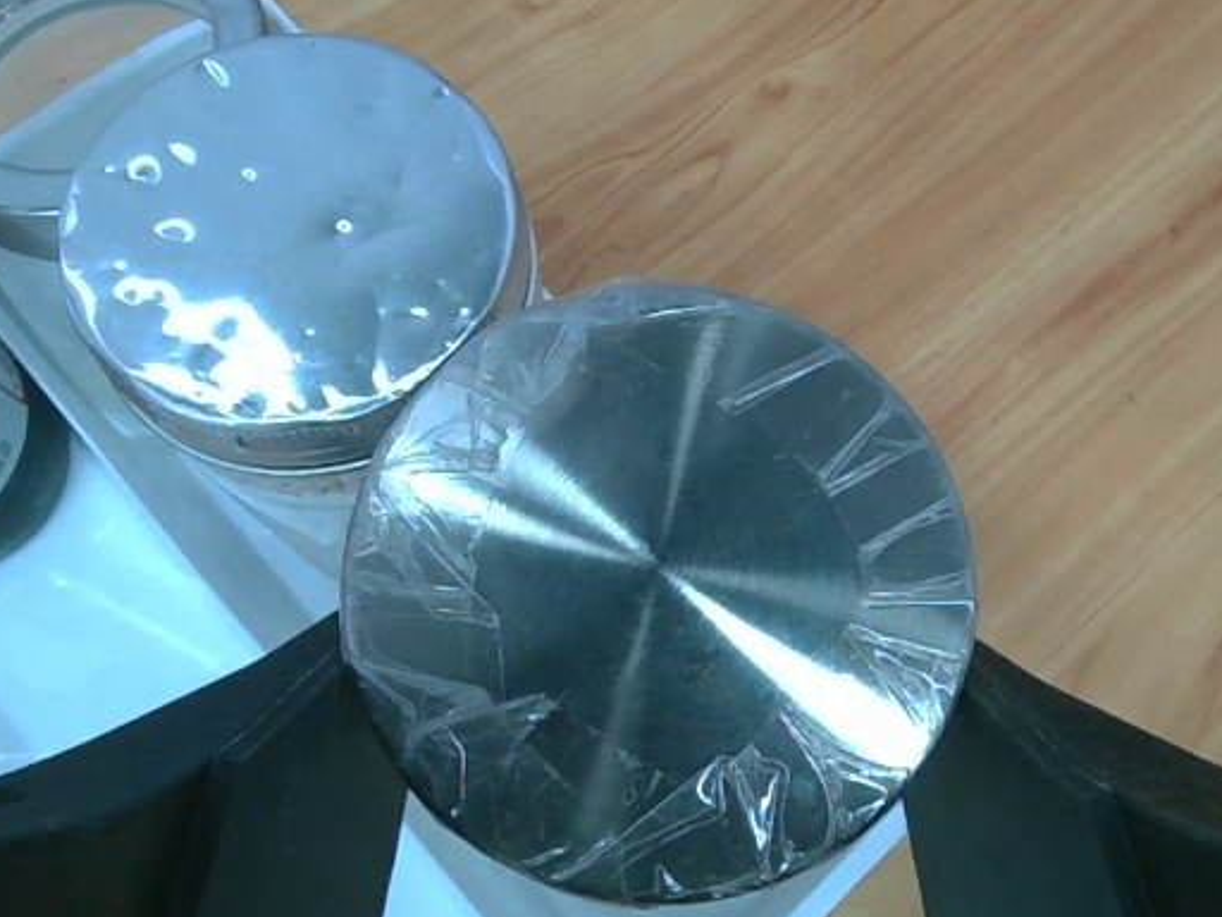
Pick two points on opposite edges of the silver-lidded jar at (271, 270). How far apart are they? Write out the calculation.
True size ≈ 5.7 cm
Edges: (152, 425), (428, 68)
Size in the image = √((428 - 152)² + (425 - 68)²) = 451 px
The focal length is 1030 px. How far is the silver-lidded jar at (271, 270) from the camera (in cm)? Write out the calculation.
Distance = focal length · true size / size in the image = 1030 · 5.7 / 451 = 13.0 cm
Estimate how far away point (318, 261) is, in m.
0.12
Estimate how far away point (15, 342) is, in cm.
24.4
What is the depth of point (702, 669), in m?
0.10
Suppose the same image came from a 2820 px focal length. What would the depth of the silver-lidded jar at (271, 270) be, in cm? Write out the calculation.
Distance = focal length · true size / size in the image = 2820 · 5.7 / 451 = 35.6 cm
